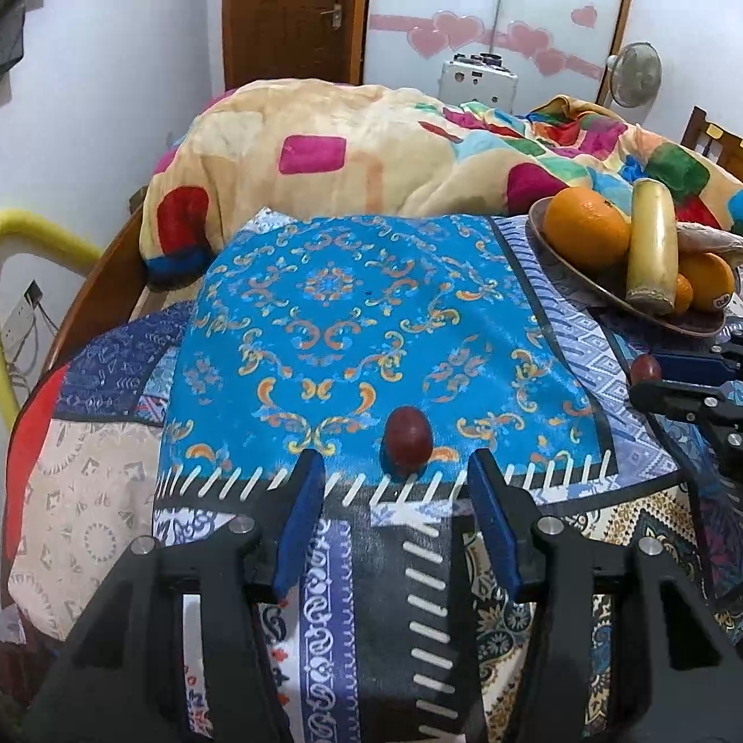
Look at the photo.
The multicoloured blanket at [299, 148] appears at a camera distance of 40.8 centimeters.
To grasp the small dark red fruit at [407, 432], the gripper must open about 1.9 centimeters.
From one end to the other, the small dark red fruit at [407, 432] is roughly 2.7 centimeters.
